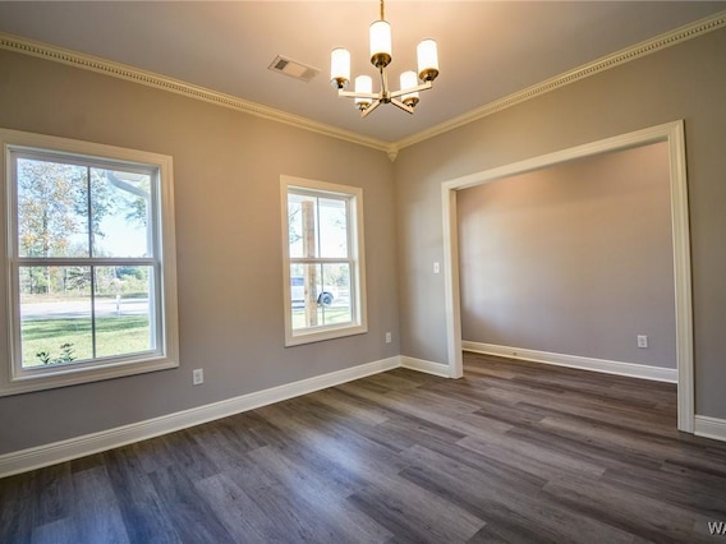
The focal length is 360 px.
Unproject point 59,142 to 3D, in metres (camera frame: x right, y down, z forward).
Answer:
(-2.05, -0.88, 2.39)

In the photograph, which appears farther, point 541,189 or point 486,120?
point 541,189

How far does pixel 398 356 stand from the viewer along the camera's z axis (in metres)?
4.52

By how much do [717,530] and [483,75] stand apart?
3.14 metres

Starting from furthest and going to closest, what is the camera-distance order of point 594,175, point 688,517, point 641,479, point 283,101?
point 594,175, point 283,101, point 641,479, point 688,517

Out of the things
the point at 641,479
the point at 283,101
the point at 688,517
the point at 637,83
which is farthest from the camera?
the point at 283,101

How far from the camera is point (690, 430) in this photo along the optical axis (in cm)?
249

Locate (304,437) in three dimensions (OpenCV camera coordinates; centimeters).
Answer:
(-43, 123, 263)

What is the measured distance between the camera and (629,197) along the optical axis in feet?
12.7

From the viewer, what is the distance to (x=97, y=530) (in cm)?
171

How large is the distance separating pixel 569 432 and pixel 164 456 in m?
2.84

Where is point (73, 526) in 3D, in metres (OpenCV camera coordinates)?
(-1.43, 1.26, 1.74)

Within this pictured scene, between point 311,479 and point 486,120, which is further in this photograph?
point 486,120

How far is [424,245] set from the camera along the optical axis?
13.8 feet

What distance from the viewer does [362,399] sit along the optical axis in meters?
3.39

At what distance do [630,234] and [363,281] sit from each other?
9.64 feet

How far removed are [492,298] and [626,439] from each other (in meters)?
2.75

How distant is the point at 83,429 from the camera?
2433mm

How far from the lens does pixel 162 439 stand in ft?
8.68

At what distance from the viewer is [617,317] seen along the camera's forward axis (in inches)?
156

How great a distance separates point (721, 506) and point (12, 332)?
4057 millimetres

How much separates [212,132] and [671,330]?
4777mm
